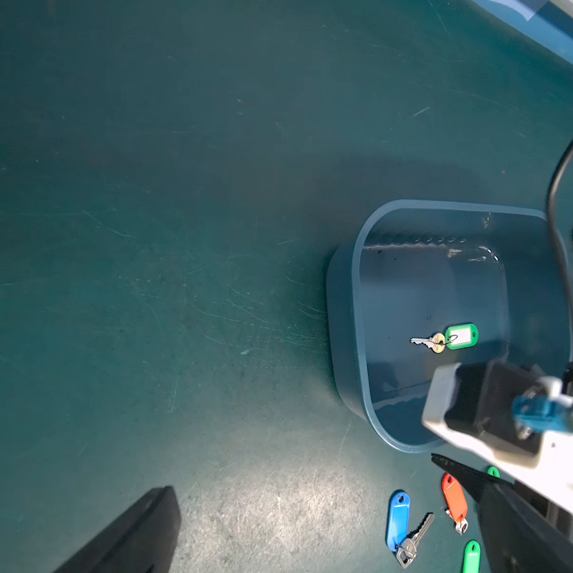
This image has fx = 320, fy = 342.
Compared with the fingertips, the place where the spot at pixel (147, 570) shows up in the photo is lower.
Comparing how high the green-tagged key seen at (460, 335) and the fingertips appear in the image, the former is higher.
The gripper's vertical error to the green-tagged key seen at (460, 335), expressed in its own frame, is 9 cm down.
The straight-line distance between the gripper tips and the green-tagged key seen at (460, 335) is 26 cm.
